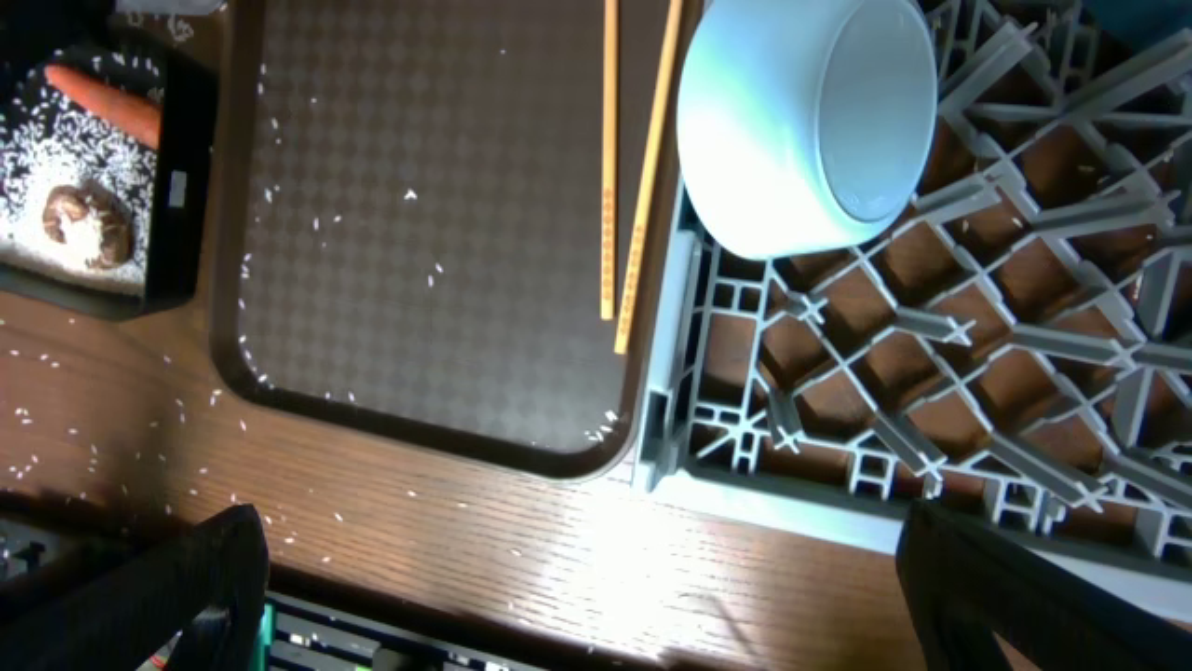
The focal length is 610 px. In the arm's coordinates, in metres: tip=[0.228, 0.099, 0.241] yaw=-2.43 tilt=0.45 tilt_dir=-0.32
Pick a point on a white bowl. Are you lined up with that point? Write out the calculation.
White bowl: pixel (801, 122)
Going straight down, the gripper lands at: (699, 377)
Error right in the picture ≈ 0.041 m
Error up in the picture ≈ 0.101 m
Picture right, in the arm's axes = (cos(yaw), sin(yaw)) = (cos(-2.43), sin(-2.43)) = (-0.757, -0.653)
Picture up, in the arm's axes = (-sin(yaw), cos(yaw)) = (0.653, -0.757)
Move = error right × picture right + error up × picture up = 0.041 × (-0.757, -0.653) + 0.101 × (0.653, -0.757) = (0.035, -0.103) m
New position = tip + move = (0.228, 0.099) + (0.035, -0.103) = (0.263, -0.004) m
Distance to move = √(0.035² + (-0.103)²) = 0.109 m
Lined up (within 0.02 m)? 0.109 ≥ 0.02, so no
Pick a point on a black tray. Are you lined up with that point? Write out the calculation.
Black tray: pixel (177, 187)
Going straight down, the gripper lands at: (699, 377)
Error right in the picture ≈ -0.333 m
Error up in the picture ≈ 0.115 m
Picture right, in the arm's axes = (cos(yaw), sin(yaw)) = (cos(-2.43), sin(-2.43)) = (-0.757, -0.653)
Picture up, in the arm's axes = (-sin(yaw), cos(yaw)) = (0.653, -0.757)
Move = error right × picture right + error up × picture up = -0.333 × (-0.757, -0.653) + 0.115 × (0.653, -0.757) = (0.327, 0.130) m
New position = tip + move = (0.228, 0.099) + (0.327, 0.130) = (0.555, 0.229) m
Distance to move = √(0.327² + 0.130²) = 0.352 m
Lined up (within 0.02 m)? 0.352 ≥ 0.02, so no
